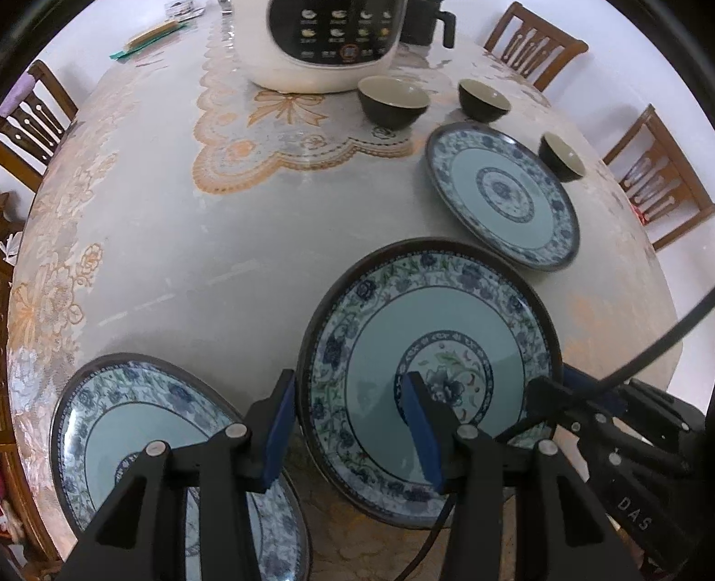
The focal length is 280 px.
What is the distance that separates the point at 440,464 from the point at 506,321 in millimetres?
106

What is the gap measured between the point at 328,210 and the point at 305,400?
0.112m

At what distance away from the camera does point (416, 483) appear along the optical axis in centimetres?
10.6

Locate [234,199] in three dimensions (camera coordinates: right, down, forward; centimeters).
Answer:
(-7.9, -6.0, 16.3)

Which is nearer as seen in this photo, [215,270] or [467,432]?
[467,432]

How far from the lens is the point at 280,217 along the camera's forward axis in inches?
6.36

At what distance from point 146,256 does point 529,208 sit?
0.930 ft

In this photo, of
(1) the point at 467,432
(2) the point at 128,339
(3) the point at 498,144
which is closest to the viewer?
(1) the point at 467,432

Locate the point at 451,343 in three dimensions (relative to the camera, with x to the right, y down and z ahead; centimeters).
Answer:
(4.8, 2.7, 13.6)

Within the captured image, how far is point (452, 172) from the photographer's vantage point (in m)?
0.188

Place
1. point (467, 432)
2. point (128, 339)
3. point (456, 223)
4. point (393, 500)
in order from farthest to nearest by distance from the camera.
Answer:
point (456, 223) > point (128, 339) > point (393, 500) > point (467, 432)

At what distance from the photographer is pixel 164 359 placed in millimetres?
123

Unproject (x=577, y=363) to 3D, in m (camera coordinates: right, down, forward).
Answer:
(0.163, 0.050, 0.154)

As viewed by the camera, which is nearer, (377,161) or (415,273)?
(415,273)

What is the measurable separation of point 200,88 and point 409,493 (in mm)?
394

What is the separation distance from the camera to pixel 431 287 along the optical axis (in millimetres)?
142

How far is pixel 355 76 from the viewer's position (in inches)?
7.63

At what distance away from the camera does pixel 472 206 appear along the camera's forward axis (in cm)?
18.0

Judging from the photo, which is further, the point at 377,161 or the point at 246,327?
the point at 377,161

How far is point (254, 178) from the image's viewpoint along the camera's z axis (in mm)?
170

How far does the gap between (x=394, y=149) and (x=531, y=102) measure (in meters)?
0.325

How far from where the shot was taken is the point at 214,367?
12.6cm

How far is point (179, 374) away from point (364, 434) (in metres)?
0.089
